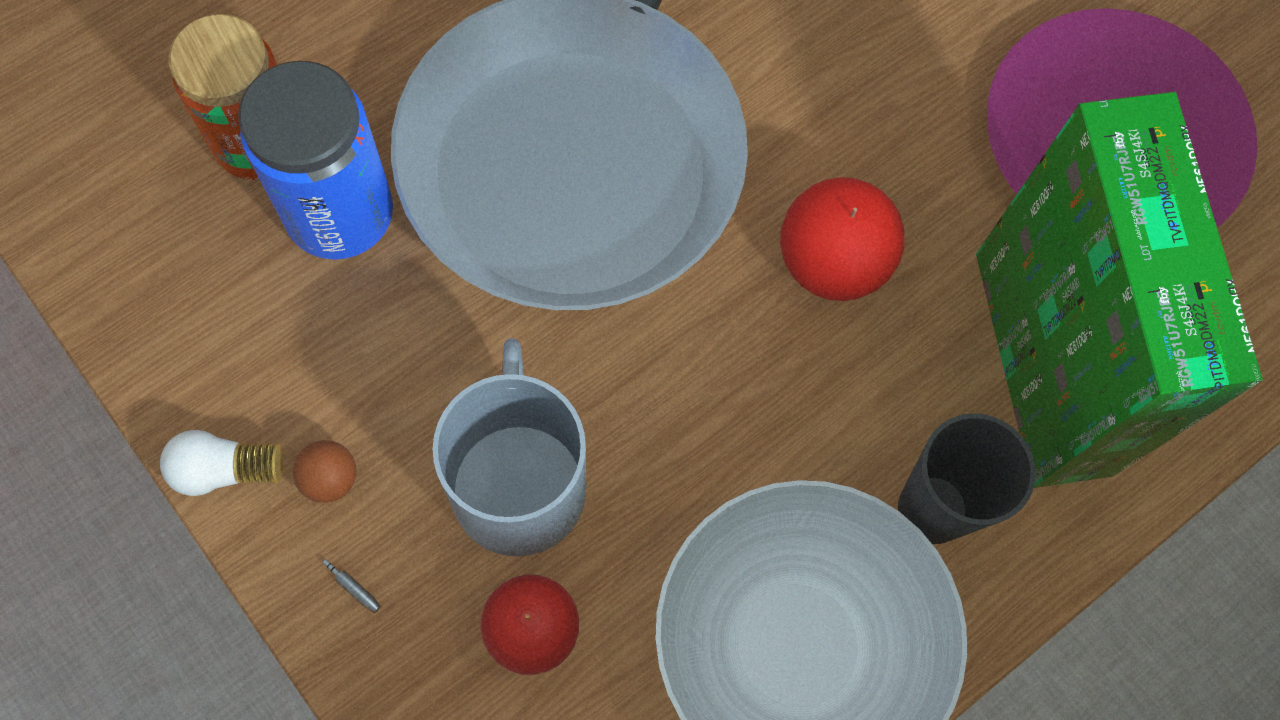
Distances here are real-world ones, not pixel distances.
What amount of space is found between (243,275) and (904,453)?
462mm

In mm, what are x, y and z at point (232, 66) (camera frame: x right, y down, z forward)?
(-253, -182, 859)

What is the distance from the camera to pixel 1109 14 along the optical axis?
1008 millimetres

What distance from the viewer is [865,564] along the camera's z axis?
0.88m

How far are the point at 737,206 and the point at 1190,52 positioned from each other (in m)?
0.35

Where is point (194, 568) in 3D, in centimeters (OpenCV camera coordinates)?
(-51.9, 24.3, 161.3)

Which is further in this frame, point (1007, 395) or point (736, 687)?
point (1007, 395)

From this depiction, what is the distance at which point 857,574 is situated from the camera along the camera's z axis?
880 millimetres

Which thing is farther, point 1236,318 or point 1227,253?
point 1227,253

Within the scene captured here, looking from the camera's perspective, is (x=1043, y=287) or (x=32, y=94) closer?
(x=1043, y=287)

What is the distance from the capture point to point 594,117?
0.98 meters

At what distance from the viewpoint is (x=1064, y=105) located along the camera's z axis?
1.00 m

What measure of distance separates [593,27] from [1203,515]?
1.08m

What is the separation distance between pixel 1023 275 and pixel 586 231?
11.54 inches

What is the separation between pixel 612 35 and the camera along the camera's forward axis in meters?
0.99

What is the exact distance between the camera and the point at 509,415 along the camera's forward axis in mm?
883

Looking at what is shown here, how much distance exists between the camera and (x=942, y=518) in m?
0.81
